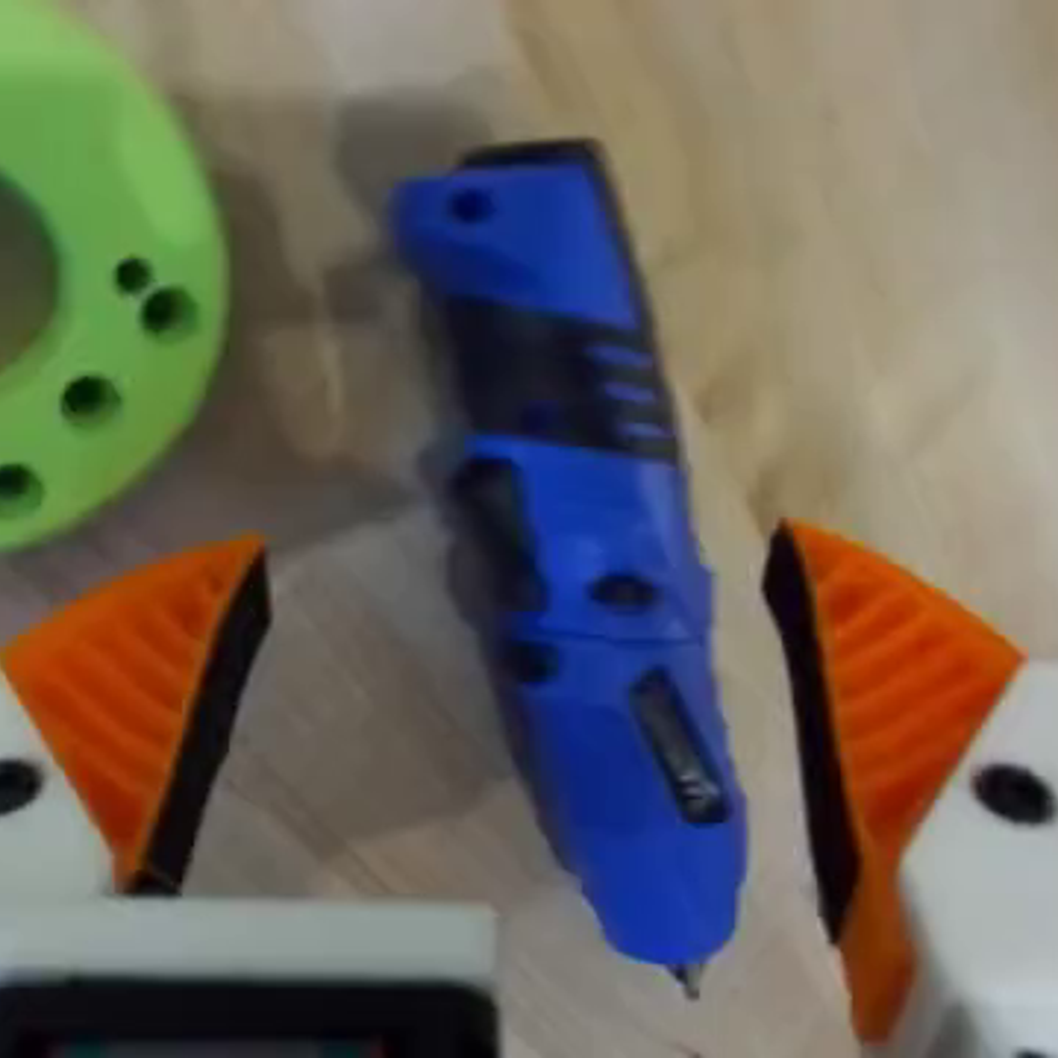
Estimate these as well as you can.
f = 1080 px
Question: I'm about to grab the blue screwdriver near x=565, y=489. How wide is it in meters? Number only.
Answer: 0.045

